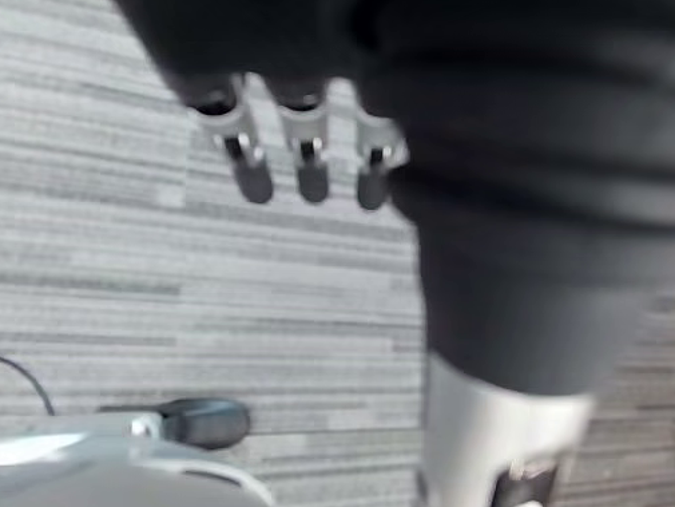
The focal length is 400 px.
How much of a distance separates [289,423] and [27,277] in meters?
0.40

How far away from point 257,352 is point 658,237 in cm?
59.5

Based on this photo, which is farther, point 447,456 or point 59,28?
point 59,28

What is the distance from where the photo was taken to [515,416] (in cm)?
6.8

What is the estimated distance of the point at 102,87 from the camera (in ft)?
2.05

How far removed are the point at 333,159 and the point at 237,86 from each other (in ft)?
1.94

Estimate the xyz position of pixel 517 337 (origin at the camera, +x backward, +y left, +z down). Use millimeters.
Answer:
(-63, -29, 13)

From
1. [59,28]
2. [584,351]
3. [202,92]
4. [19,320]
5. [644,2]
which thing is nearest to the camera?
[644,2]

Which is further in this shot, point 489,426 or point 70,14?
point 70,14

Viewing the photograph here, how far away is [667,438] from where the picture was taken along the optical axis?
2.479 ft

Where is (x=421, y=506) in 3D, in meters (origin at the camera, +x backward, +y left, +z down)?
(-0.091, -0.020, 0.059)

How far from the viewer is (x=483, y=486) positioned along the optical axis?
0.255 ft

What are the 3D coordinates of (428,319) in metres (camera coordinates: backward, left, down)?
(-0.075, -0.017, 0.012)

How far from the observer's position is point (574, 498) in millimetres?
681

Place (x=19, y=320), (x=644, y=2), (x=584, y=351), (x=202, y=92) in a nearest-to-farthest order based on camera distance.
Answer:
(x=644, y=2) → (x=584, y=351) → (x=202, y=92) → (x=19, y=320)

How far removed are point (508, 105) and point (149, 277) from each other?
2.015ft

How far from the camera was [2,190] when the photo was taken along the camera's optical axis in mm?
570

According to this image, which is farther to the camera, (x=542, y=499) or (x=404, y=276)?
(x=404, y=276)

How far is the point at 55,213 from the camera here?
57.9 cm

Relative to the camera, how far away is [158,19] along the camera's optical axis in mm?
70

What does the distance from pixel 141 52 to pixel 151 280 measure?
1.129 ft

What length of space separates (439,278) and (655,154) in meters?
0.03

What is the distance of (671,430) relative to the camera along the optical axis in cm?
76.1
